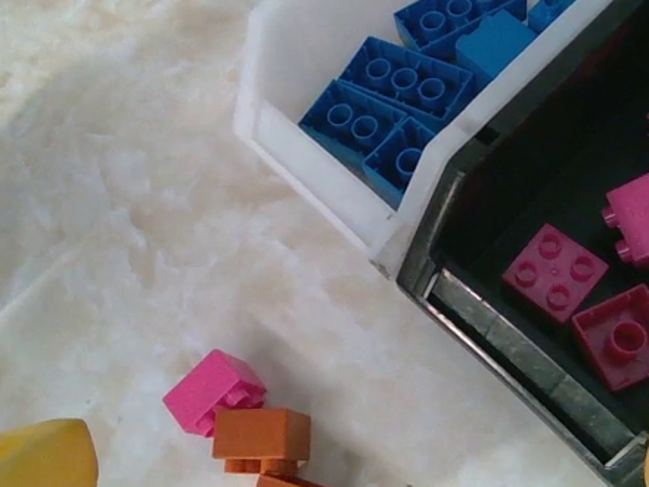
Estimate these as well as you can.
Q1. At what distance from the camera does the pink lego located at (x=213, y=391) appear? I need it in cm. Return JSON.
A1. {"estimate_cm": 25.0}

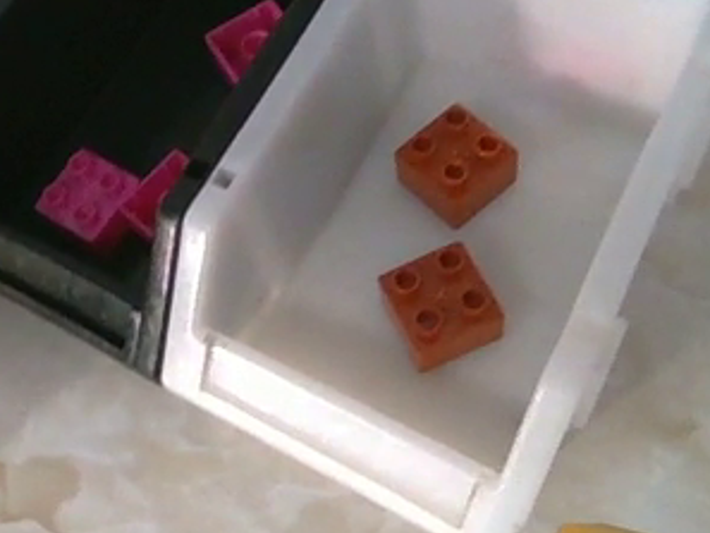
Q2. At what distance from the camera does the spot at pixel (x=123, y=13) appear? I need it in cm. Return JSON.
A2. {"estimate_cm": 39.0}

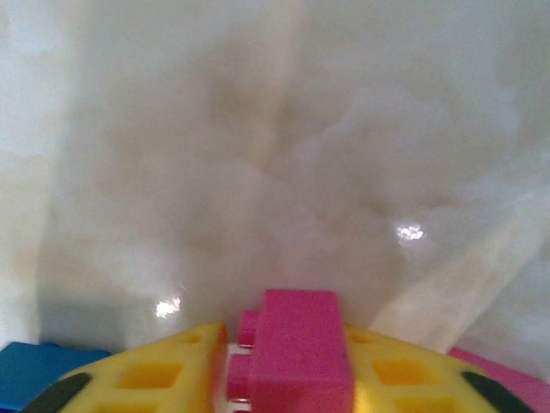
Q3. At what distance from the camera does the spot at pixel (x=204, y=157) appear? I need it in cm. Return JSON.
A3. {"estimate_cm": 8.0}

